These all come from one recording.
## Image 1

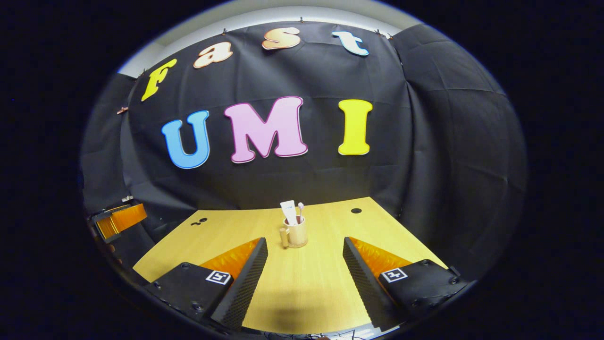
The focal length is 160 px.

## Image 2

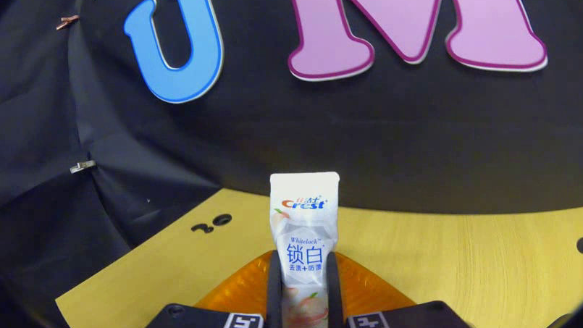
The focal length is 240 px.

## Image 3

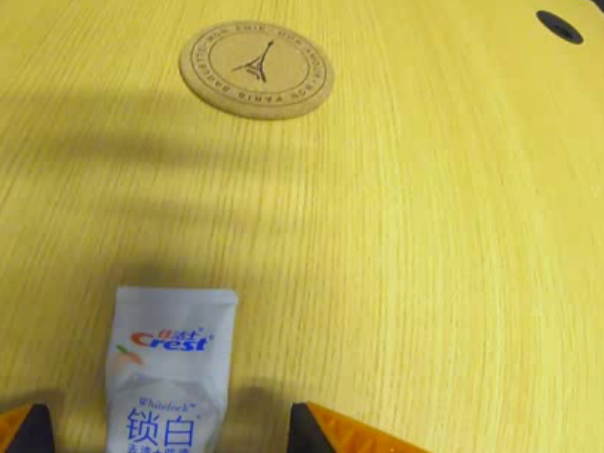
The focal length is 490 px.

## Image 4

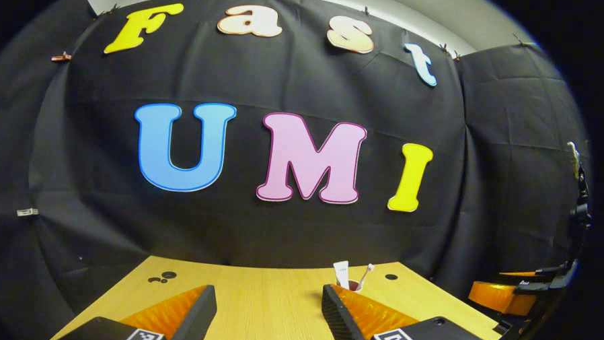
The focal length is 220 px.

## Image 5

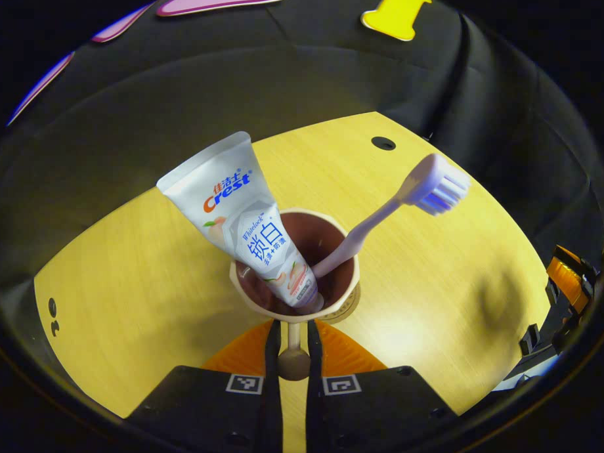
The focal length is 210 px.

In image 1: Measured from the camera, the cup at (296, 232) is fifty centimetres away.
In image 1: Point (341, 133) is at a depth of sixty-nine centimetres.
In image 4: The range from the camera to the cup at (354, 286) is fifty-nine centimetres.
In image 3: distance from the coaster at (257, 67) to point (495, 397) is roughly twenty-five centimetres
